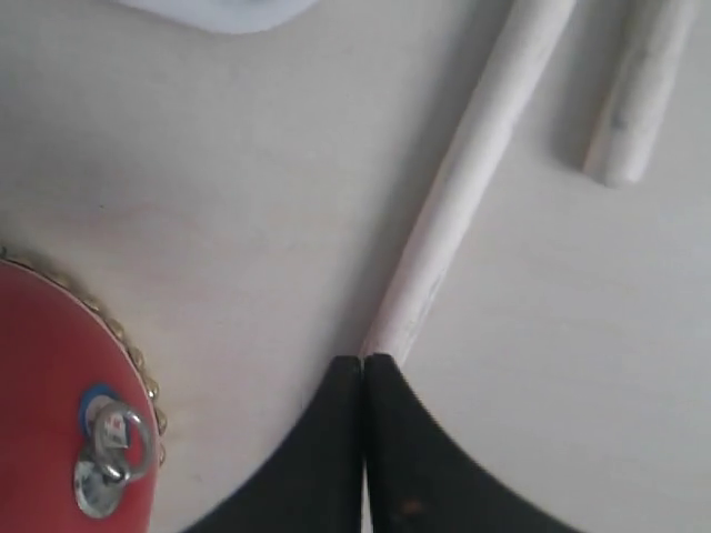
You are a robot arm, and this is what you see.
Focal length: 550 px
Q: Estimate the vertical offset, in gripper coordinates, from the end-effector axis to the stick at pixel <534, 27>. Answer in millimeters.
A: up: 77
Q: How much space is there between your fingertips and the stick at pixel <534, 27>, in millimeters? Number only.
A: 107
